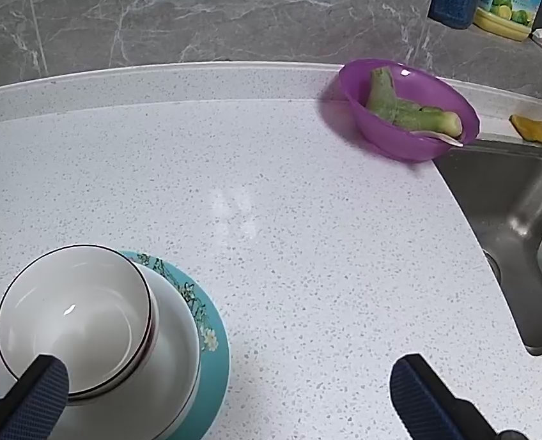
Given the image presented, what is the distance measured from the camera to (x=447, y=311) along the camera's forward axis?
417mm

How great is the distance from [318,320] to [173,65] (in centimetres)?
45.2

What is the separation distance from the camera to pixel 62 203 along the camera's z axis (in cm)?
45.2

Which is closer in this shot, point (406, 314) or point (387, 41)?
point (406, 314)

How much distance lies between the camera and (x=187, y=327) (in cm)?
28.0

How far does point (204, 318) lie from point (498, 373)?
33.6 cm

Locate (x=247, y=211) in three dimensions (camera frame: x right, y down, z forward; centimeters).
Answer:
(-2.9, -1.0, 47.8)

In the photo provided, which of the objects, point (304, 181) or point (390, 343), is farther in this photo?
point (304, 181)

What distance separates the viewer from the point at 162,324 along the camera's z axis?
0.903 feet

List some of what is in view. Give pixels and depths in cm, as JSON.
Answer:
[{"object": "purple basin", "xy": [409, 116], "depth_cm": 58.5}]

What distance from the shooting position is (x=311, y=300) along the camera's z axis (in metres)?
0.412

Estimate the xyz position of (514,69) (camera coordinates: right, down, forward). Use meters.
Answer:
(0.566, -0.347, 0.726)

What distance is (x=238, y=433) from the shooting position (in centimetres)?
31.2

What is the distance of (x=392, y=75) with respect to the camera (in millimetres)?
657

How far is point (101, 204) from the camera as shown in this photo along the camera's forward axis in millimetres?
459

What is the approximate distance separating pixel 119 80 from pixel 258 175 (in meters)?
0.286

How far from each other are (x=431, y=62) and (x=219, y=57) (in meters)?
0.414

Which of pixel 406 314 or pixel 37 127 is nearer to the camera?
pixel 406 314
